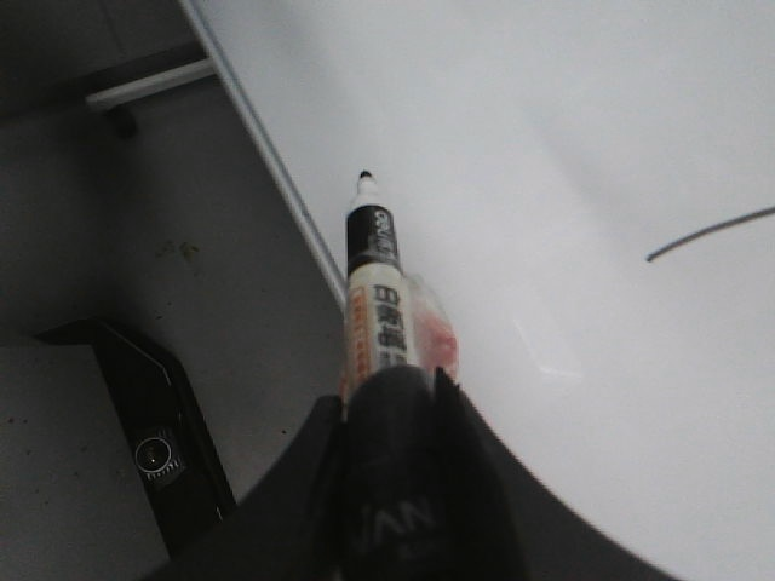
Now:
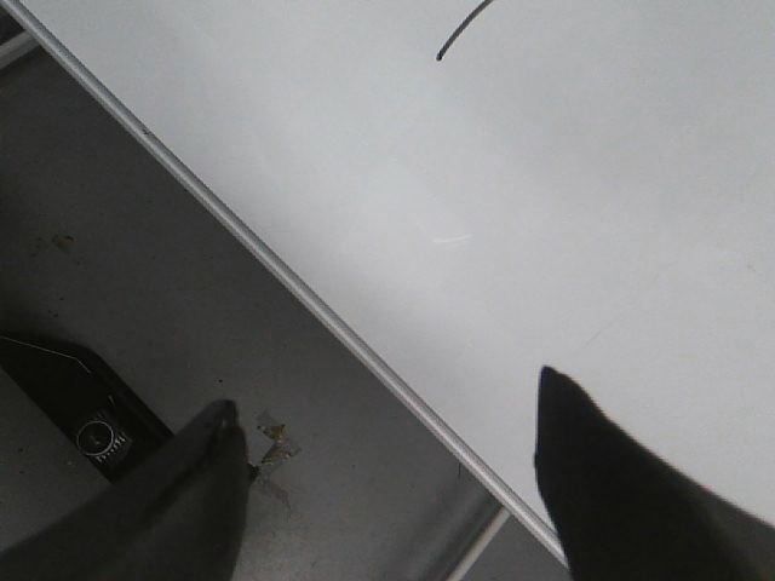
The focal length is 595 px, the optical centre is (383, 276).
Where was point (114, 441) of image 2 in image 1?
[168, 463]
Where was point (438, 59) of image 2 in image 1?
[647, 261]
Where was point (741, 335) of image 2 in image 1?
out of view
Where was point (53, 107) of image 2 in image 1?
[223, 127]
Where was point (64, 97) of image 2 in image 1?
[236, 121]
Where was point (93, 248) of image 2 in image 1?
[213, 265]
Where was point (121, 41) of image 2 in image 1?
[314, 125]
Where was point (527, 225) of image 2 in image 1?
[694, 471]
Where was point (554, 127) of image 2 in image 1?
[766, 383]
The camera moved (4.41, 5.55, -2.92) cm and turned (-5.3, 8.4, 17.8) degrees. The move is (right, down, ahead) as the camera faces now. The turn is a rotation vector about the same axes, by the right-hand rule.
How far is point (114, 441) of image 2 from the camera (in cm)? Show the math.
Match in image 1: (168, 463)
Lens distortion: small
Without the rotation = (168, 463) rotated by (5.3, -8.4, -17.8) degrees = (136, 485)
Disparity in y = 485 − 441 = 44 px
Pixels from centre = 485 − 276 = 209 px
Depth = (focal length × move down − pixels from centre × move ahead) ÷ disparity = (595 × 5.55 − 209 × (-2.92)) ÷ 44 = (3302.25 − (-610.28)) ÷ 44 = 3912.53 ÷ 44 = 88.9 cm
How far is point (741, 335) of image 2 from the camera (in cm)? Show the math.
Match in image 1: out of view, so can't triangulate
Depth by eye ≈ 33.3 cm
